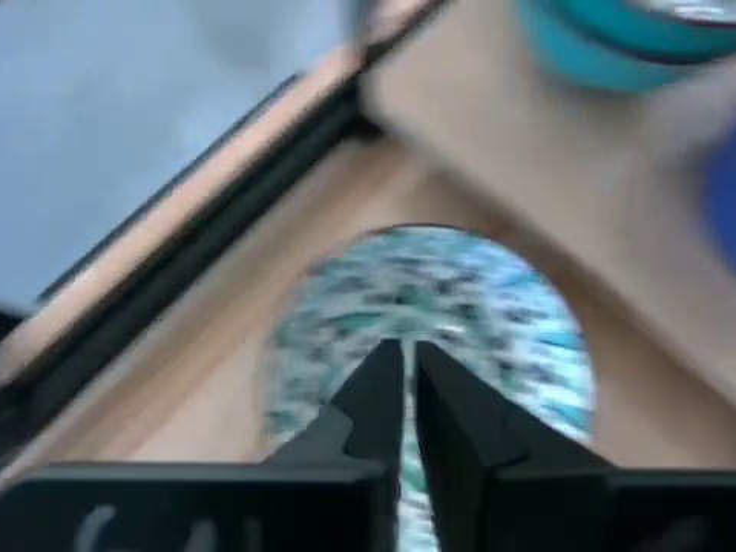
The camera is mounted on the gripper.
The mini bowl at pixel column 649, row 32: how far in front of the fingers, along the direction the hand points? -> 0.087 meters
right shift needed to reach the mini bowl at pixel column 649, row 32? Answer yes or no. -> Yes
